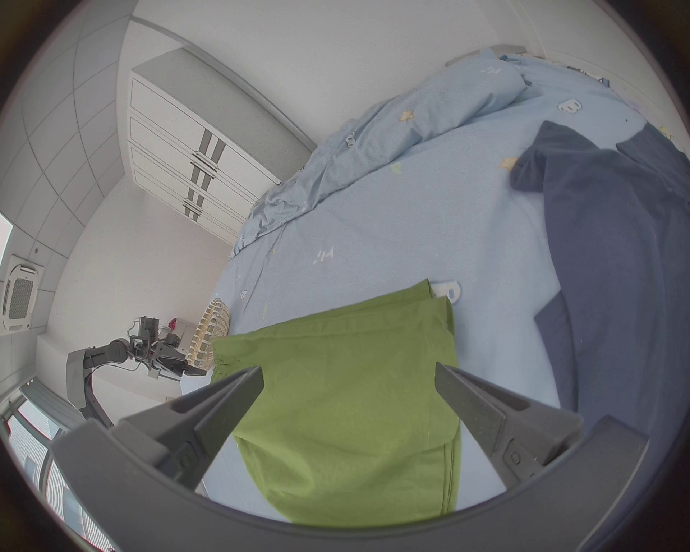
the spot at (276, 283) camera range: 17.7in
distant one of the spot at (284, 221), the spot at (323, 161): the spot at (284, 221)
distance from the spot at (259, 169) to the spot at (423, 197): 50.1in
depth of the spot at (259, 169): 43.9in
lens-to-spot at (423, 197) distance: 9.9in
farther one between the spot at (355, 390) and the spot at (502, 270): the spot at (355, 390)
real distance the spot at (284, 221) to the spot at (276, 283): 11.9in
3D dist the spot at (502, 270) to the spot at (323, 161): 22.6in
